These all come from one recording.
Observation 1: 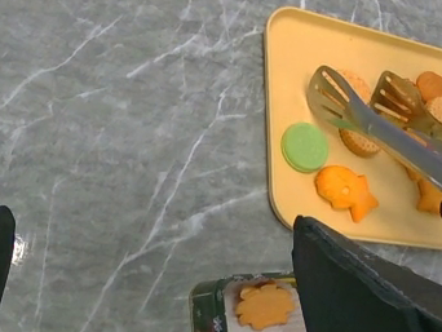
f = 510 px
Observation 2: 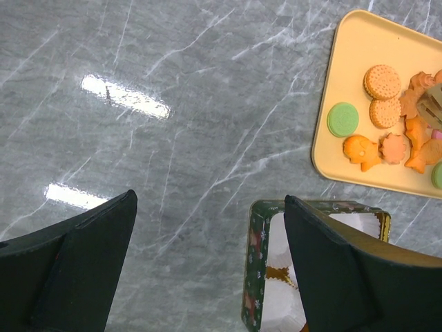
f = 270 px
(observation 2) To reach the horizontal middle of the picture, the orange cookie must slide left.
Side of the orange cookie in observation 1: right.
